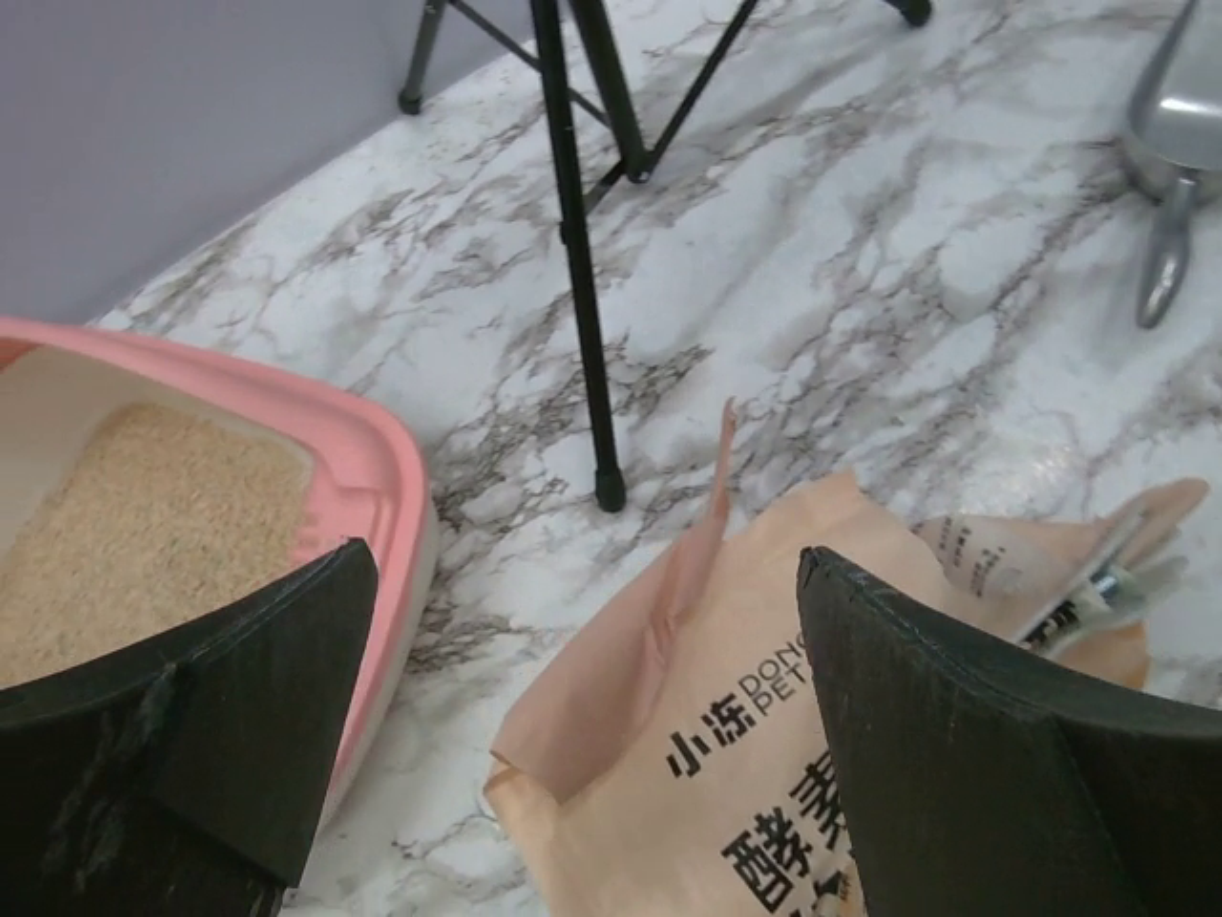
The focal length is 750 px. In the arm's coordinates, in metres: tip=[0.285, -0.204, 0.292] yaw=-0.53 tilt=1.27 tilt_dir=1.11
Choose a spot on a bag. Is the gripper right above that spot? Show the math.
Bag: pixel (663, 778)
Spot straight below the gripper: (662, 638)
Gap right in the picture ≈ -0.002 m
Gap up in the picture ≈ -0.040 m
Picture right, in the arm's axes = (cos(yaw), sin(yaw)) = (cos(-0.53), sin(-0.53)) = (0.863, -0.506)
Picture up, in the arm's axes = (-sin(yaw), cos(yaw)) = (0.506, 0.863)
Move = gap right × picture right + gap up × picture up = -0.002 × (0.863, -0.506) + (-0.040) × (0.506, 0.863) = (-0.022, -0.034) m
New position = tip + move = (0.285, -0.204) + (-0.022, -0.034) = (0.263, -0.238) m
Distance to move = √((-0.022)² + (-0.034)²) = 0.040 m
Lined up (within 0.02 m)? 0.040 ≥ 0.02, so no
